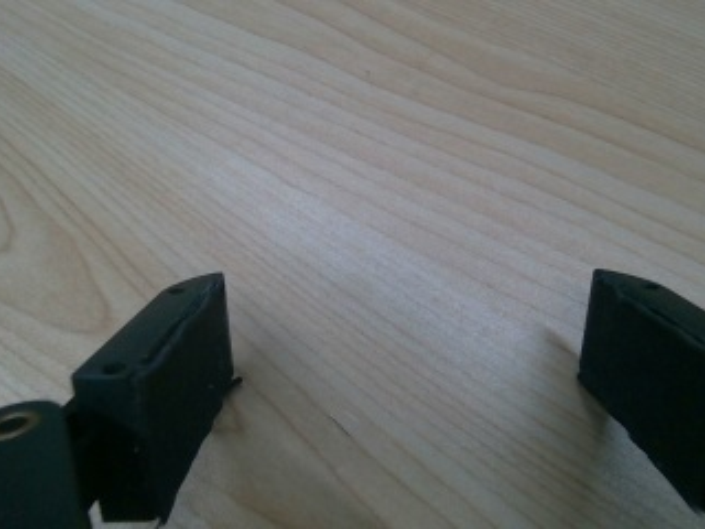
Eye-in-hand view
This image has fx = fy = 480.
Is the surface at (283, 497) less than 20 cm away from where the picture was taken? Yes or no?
Yes.

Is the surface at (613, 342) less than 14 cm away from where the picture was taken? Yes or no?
Yes.

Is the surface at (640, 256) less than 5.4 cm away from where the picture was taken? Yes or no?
No.

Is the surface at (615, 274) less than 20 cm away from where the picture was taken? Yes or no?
Yes.

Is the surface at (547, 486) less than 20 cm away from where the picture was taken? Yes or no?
Yes.

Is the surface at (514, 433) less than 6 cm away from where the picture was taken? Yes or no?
No.

